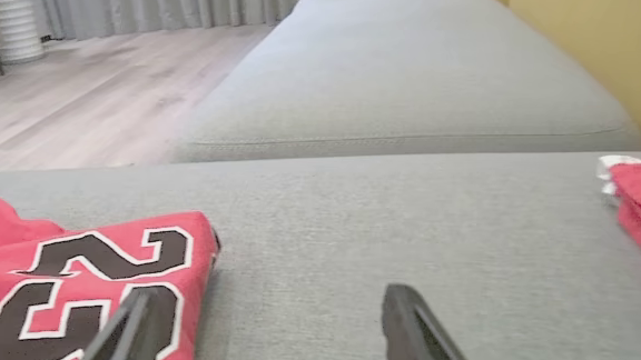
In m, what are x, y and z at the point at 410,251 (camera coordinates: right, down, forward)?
(0.048, 0.039, 0.299)

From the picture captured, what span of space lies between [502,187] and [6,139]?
190.6 centimetres

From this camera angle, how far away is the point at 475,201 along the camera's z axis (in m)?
0.358

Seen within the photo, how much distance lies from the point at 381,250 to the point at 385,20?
859 mm

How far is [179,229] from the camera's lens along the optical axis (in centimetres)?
25.8

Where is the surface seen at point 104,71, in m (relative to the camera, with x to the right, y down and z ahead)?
(-1.080, -0.541, 2.735)

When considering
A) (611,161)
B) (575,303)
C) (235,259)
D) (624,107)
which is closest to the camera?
(575,303)

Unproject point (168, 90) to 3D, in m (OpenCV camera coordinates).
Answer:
(-0.630, -0.368, 2.286)

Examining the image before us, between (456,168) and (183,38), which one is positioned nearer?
(456,168)

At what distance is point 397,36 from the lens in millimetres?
939

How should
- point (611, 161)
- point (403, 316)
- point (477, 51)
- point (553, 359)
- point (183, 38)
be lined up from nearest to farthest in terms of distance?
point (403, 316) < point (553, 359) < point (611, 161) < point (477, 51) < point (183, 38)

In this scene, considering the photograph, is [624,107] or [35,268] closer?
[35,268]

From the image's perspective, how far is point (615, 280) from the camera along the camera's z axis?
0.898ft

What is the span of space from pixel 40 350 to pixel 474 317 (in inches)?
7.27

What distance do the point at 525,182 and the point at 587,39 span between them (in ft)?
2.010

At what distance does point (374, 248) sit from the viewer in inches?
11.97

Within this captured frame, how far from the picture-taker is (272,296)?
265 millimetres

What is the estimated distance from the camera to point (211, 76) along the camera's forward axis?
2450mm

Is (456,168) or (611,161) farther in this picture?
(456,168)

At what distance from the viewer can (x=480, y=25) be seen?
3.309 ft

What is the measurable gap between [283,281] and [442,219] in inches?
4.37

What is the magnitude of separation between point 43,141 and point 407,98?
1521 mm

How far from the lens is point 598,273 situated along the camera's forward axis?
279mm
